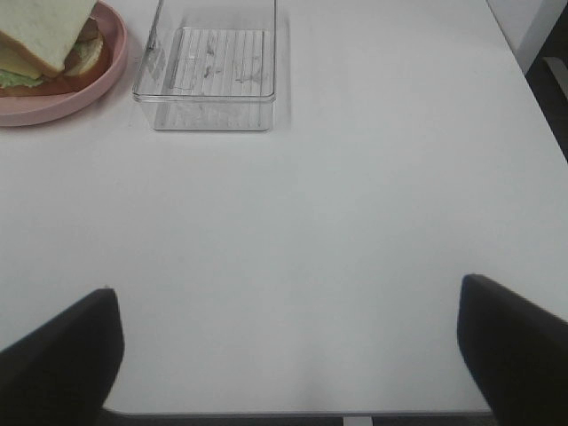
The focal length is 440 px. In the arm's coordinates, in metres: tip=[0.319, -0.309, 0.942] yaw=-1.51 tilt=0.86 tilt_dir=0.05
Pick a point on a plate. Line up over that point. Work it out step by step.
Plate: at (27, 110)
Going straight down, the gripper lands at: (271, 391)
Error right in the picture ~ -0.233 m
Error up in the picture ~ 0.248 m
Picture right, in the arm's axes = (cos(yaw), sin(yaw)) = (cos(-1.51), sin(-1.51)) = (0.061, -0.998)
Picture up, in the arm's axes = (-sin(yaw), cos(yaw)) = (0.998, 0.061)
Move = error right * picture right + error up * picture up = -0.233 * (0.061, -0.998) + 0.248 * (0.998, 0.061) = (0.233, 0.248) m
New position = tip + move = (0.319, -0.309) + (0.233, 0.248) = (0.552, -0.061) m
Length of the move = sqrt(0.233**2 + 0.248**2) = 0.340 m
Lined up to begin with (within 0.02 m)? 0.340 >= 0.02, so no
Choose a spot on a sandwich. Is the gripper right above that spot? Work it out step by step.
Sandwich: at (54, 49)
Going straight down, the gripper lands at: (271, 391)
Error right in the picture ~ -0.219 m
Error up in the picture ~ 0.317 m
Picture right, in the arm's axes = (cos(yaw), sin(yaw)) = (cos(-1.51), sin(-1.51)) = (0.061, -0.998)
Picture up, in the arm's axes = (-sin(yaw), cos(yaw)) = (0.998, 0.061)
Move = error right * picture right + error up * picture up = -0.219 * (0.061, -0.998) + 0.317 * (0.998, 0.061) = (0.303, 0.238) m
New position = tip + move = (0.319, -0.309) + (0.303, 0.238) = (0.622, -0.071) m
Length of the move = sqrt(0.303**2 + 0.238**2) = 0.385 m
Lined up (within 0.02 m)? 0.385 >= 0.02, so no
